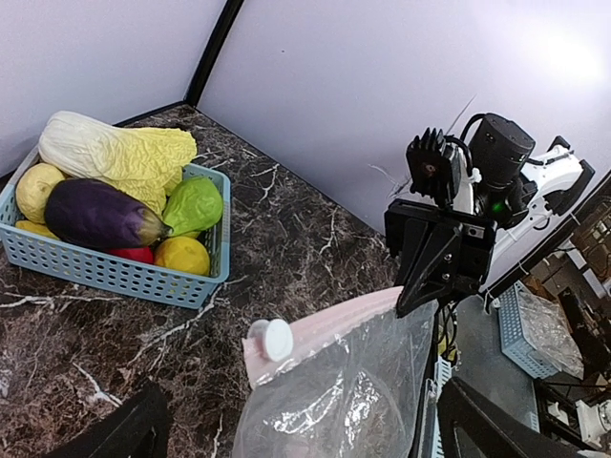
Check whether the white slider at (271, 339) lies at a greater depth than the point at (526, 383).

No.

